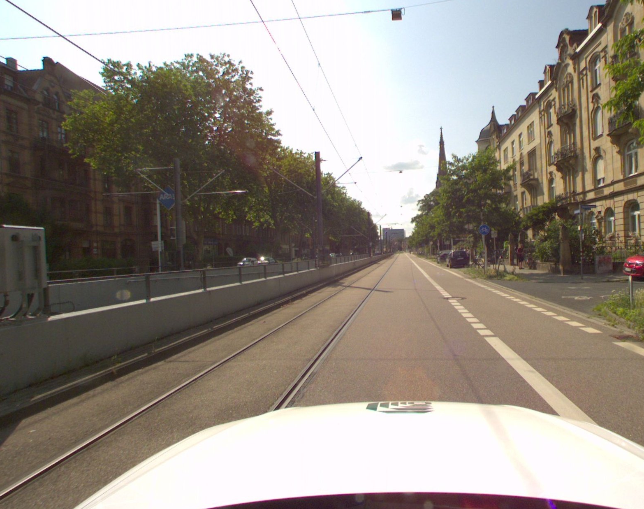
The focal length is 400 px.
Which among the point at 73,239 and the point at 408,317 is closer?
the point at 408,317

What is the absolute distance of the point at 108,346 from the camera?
6.44 meters

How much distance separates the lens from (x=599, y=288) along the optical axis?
13.2 metres

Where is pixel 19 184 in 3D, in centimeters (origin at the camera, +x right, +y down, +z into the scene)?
(-2480, -579, 3880)

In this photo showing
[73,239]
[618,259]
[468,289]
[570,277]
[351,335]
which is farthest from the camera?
[73,239]

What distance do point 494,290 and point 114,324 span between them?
40.1 feet

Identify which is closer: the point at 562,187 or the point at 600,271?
the point at 600,271

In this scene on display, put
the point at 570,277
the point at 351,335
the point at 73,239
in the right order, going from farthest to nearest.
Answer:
the point at 73,239, the point at 570,277, the point at 351,335

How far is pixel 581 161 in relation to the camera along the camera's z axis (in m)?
27.8

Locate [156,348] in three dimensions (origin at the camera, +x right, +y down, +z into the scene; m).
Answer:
(-2.50, 1.45, 6.83)

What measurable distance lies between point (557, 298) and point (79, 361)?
11607 mm

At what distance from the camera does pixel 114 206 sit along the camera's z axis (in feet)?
163

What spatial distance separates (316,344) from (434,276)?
18219 millimetres

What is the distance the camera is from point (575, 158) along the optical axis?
2841 centimetres

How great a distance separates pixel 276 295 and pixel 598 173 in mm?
25713

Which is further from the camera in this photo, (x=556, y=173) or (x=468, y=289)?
(x=556, y=173)

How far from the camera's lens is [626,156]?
72.2 feet

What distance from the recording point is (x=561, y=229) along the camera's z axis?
19.2 meters

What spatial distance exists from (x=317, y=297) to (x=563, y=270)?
13.6 metres

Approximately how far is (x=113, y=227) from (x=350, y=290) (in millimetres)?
40832

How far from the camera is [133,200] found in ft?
174

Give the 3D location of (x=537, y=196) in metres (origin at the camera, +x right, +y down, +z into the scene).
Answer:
(22.80, -6.05, 38.64)

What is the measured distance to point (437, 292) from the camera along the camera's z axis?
47.2ft
